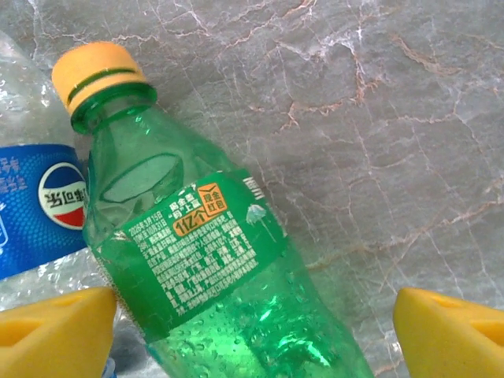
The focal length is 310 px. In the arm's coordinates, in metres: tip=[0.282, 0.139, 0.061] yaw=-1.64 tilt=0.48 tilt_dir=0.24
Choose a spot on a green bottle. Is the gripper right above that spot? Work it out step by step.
Green bottle: pixel (213, 268)
Where the gripper would land: (256, 302)
Gap right in the image ≈ -0.010 m
Gap up in the image ≈ 0.013 m
Image right, in the arm's axes = (cos(yaw), sin(yaw)) = (cos(-1.64), sin(-1.64)) = (-0.069, -0.998)
Image up, in the arm's axes = (-sin(yaw), cos(yaw)) = (0.998, -0.069)
Move = gap right × image right + gap up × image up = -0.010 × (-0.069, -0.998) + 0.013 × (0.998, -0.069) = (0.014, 0.009) m
Goal = tip + move = (0.282, 0.139) + (0.014, 0.009) = (0.296, 0.148) m
Length of the move = √(0.014² + 0.009²) = 0.017 m
Lined up (within 0.02 m)? 0.017 < 0.02, so yes
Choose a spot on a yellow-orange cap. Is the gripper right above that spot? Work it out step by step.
Yellow-orange cap: pixel (96, 71)
Where the gripper would land: (256, 302)
Gap right in the image ≈ -0.054 m
Gap up in the image ≈ 0.074 m
Image right, in the arm's axes = (cos(yaw), sin(yaw)) = (cos(-1.64), sin(-1.64)) = (-0.069, -0.998)
Image up, in the arm's axes = (-sin(yaw), cos(yaw)) = (0.998, -0.069)
Move = gap right × image right + gap up × image up = -0.054 × (-0.069, -0.998) + 0.074 × (0.998, -0.069) = (0.078, 0.049) m
Goal = tip + move = (0.282, 0.139) + (0.078, 0.049) = (0.360, 0.188) m
Length of the move = √(0.078² + 0.049²) = 0.092 m
Lined up (within 0.02 m)? 0.092 ≥ 0.02, so no
